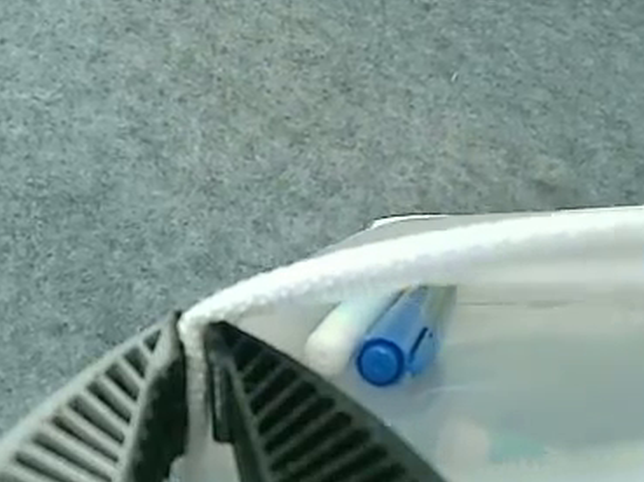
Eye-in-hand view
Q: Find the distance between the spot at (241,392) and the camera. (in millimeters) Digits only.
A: 114
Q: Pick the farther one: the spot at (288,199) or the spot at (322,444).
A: spot at (288,199)
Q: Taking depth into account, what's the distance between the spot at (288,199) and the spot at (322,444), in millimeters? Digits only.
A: 225
